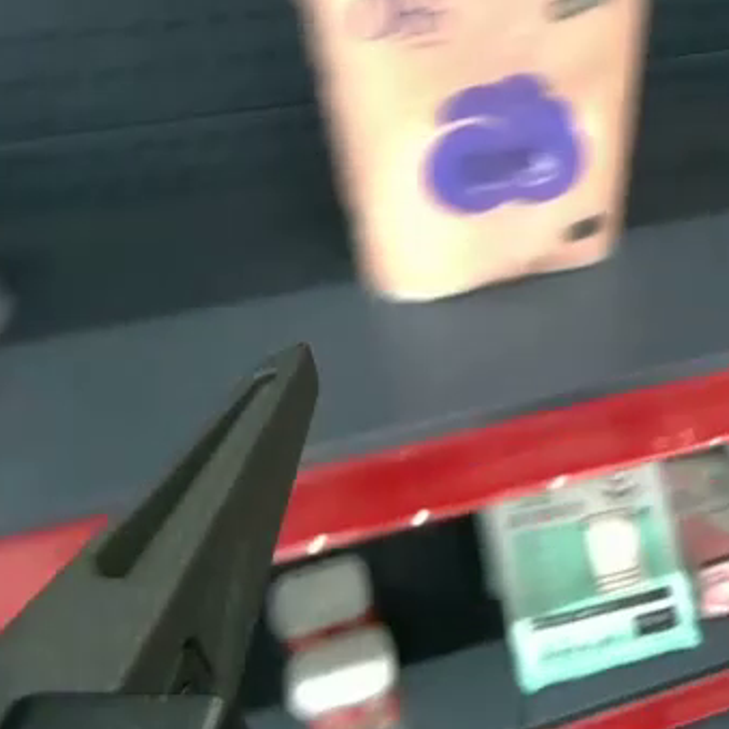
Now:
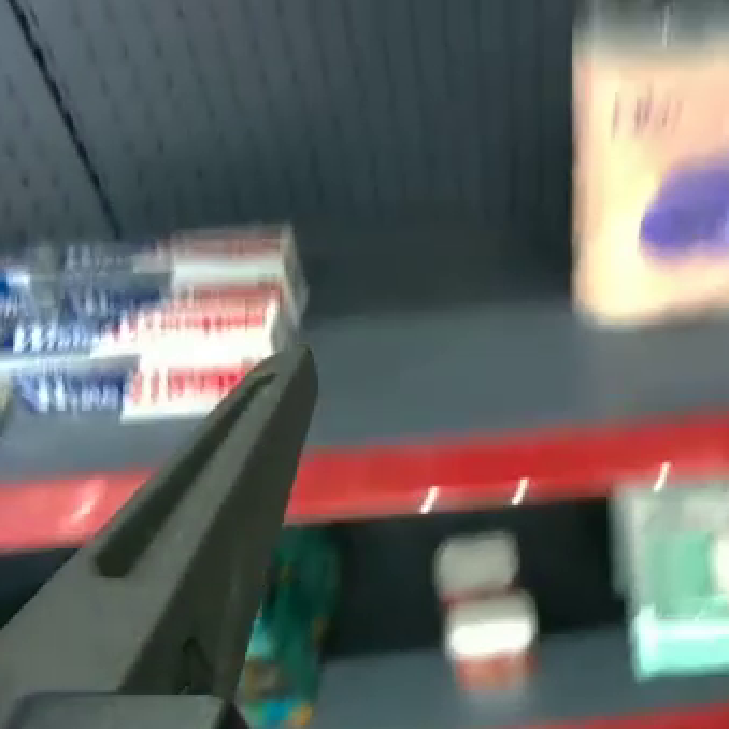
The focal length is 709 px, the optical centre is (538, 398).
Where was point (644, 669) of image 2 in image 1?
[528, 678]
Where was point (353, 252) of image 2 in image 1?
[80, 239]
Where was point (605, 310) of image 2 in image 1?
[398, 280]
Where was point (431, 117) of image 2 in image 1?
[161, 51]
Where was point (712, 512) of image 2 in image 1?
[583, 495]
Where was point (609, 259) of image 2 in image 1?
[389, 213]
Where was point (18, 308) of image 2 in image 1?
out of view
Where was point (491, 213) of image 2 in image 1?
[268, 173]
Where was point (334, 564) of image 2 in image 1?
hidden
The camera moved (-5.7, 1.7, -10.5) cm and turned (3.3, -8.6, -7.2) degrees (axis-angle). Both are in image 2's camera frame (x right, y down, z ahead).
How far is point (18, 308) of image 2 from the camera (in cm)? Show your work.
Match in image 1: out of view, so can't triangulate
Estimated depth ≈ 50.6 cm
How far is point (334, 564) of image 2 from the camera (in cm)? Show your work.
Match in image 1: hidden, so can't triangulate
Estimated depth ≈ 81.8 cm
